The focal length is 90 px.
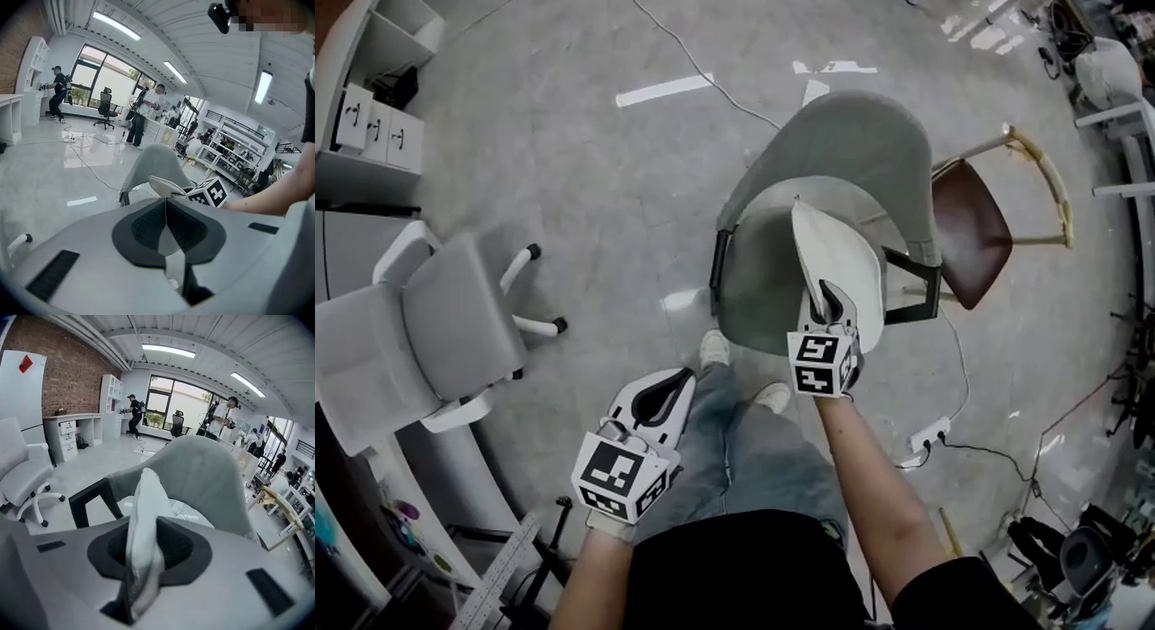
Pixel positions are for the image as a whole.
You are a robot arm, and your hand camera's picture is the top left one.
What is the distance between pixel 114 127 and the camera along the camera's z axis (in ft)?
9.294

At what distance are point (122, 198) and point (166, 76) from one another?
196.82 inches

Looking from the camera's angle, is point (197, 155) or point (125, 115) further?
point (125, 115)

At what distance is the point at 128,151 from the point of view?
6.441ft

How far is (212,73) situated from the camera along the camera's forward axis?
6.123ft

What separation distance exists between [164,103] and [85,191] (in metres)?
4.626

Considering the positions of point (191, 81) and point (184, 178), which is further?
point (191, 81)

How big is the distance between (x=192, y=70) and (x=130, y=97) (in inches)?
99.34

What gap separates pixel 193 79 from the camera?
97.35 inches

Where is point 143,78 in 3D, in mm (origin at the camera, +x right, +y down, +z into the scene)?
(-703, -3491, 3348)

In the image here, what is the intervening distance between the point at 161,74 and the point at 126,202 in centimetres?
500.4

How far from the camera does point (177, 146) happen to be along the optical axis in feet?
12.331

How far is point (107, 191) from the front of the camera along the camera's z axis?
969 millimetres

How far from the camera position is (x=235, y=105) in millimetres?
2661

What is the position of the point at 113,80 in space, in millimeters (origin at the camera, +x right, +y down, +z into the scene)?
(-1737, -2893, 2771)

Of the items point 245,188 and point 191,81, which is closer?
point 245,188

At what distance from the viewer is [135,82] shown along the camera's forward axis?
130.36 inches
